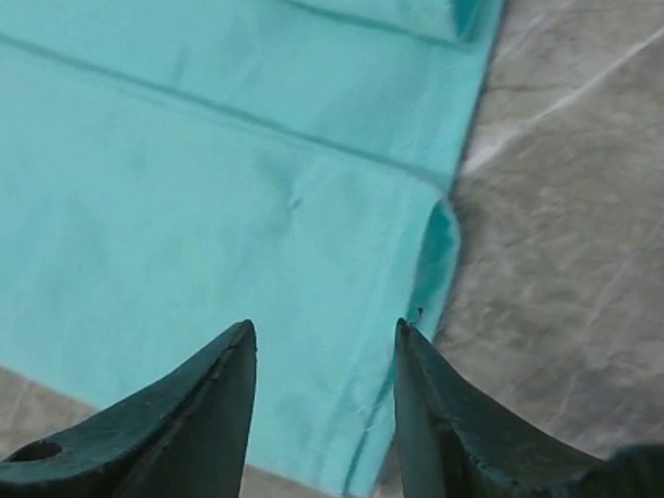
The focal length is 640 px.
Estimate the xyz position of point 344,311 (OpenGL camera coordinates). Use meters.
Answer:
(0.004, -0.022, -0.219)

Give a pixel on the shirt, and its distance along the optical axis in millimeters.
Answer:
[141, 186], 232 millimeters

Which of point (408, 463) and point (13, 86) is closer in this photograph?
point (408, 463)

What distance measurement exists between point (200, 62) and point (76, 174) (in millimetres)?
63

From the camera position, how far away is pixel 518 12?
0.20 meters

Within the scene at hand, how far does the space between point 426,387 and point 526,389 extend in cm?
11.8

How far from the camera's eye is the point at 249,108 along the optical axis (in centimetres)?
22.0

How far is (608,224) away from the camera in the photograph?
0.20 m

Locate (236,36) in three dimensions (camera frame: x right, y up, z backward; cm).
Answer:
(-3.3, 7.3, -22.0)

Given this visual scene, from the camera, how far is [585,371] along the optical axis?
20.2 centimetres

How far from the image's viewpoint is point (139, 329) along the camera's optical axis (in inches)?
9.27

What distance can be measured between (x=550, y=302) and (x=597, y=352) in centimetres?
2.2

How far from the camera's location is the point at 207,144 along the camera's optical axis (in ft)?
0.74

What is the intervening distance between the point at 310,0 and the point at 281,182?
0.06 metres

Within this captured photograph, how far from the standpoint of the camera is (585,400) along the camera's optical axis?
7.98 inches

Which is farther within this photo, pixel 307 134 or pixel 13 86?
pixel 13 86

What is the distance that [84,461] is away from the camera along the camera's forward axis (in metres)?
0.07

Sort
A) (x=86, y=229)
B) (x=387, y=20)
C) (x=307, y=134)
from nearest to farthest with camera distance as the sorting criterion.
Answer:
1. (x=387, y=20)
2. (x=307, y=134)
3. (x=86, y=229)
